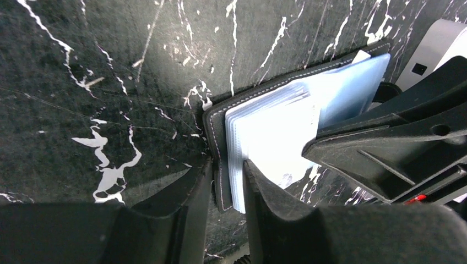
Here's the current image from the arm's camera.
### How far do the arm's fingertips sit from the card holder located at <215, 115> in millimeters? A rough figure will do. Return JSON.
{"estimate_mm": 36}

